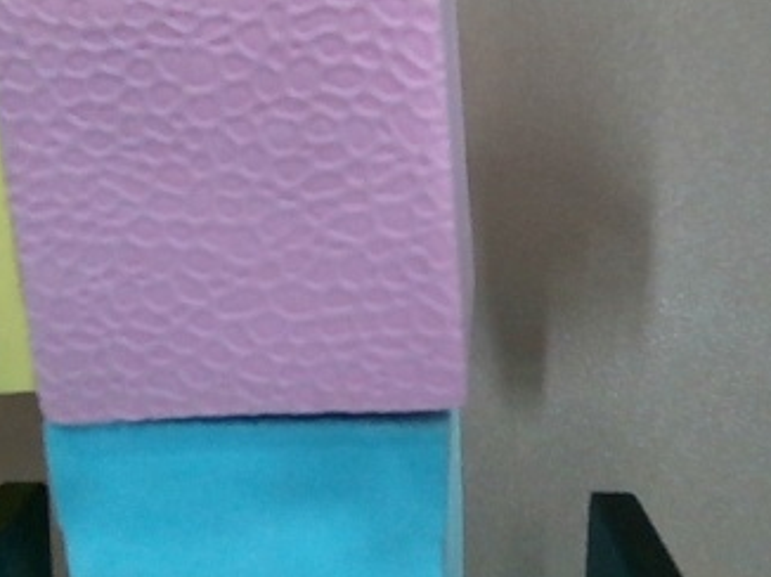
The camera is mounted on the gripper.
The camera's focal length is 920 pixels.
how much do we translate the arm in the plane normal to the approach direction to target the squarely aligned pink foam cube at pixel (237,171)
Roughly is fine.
7 mm to the left, 69 mm up.
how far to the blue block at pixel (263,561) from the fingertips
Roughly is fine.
37 mm.
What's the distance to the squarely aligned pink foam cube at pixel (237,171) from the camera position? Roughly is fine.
115 mm.
